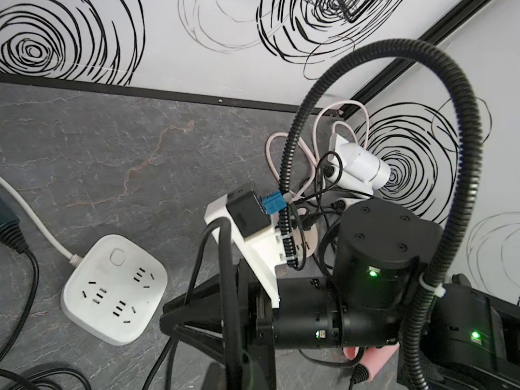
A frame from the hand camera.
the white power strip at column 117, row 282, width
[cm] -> roughly 9.7 cm
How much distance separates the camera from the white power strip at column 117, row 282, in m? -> roughly 0.369 m
